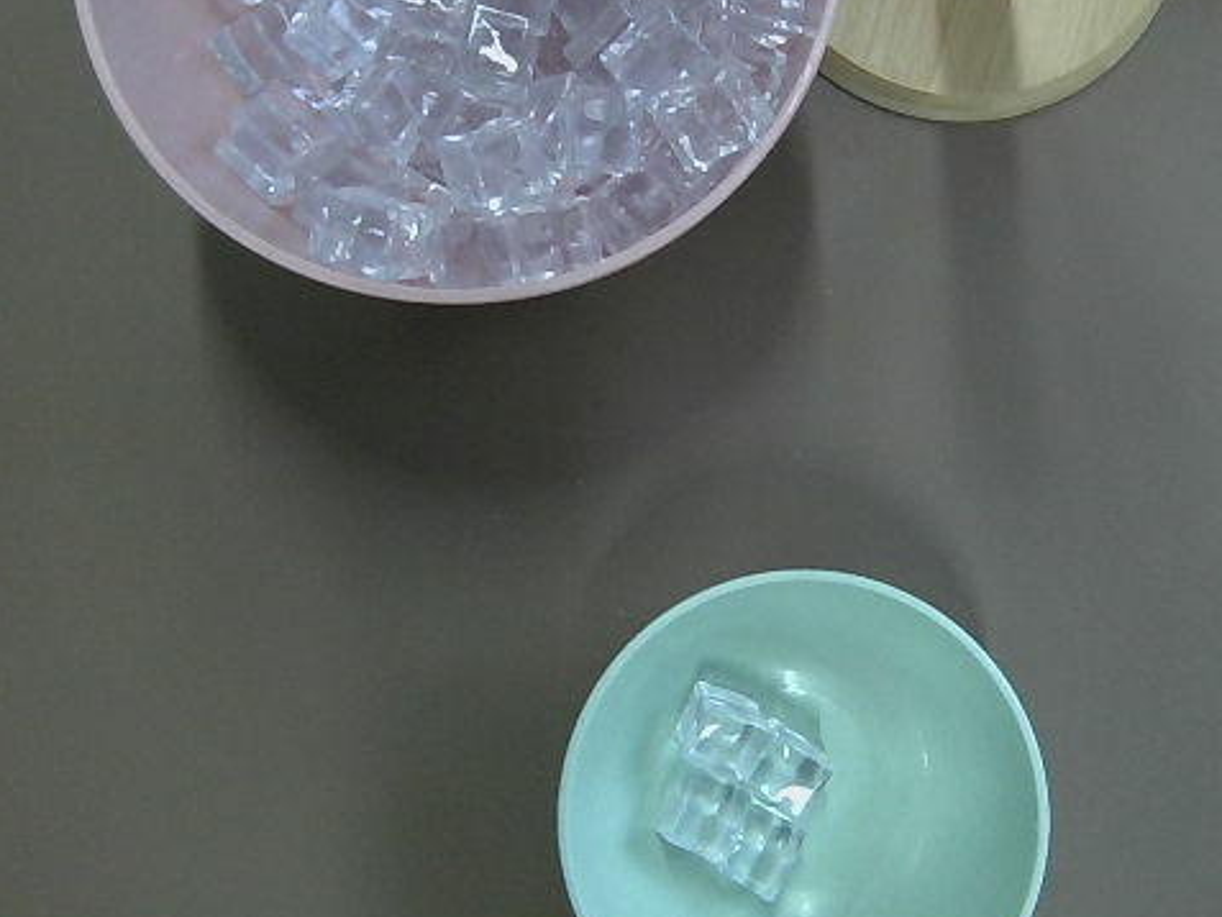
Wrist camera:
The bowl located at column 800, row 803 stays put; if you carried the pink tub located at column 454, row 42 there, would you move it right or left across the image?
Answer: Right.
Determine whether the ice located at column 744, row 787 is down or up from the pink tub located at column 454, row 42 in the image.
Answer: Down.
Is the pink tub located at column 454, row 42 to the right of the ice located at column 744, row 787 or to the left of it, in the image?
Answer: Left.
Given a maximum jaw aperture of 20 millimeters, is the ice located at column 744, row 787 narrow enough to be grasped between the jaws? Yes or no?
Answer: No.
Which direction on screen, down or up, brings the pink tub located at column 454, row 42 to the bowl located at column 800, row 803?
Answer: Down.
